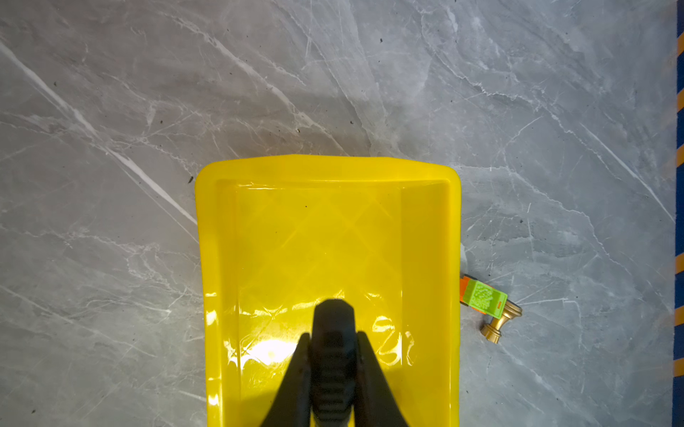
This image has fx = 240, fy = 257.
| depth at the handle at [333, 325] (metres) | 0.078 |
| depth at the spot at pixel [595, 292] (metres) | 0.320 |
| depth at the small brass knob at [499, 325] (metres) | 0.265 |
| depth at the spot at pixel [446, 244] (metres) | 0.185 |
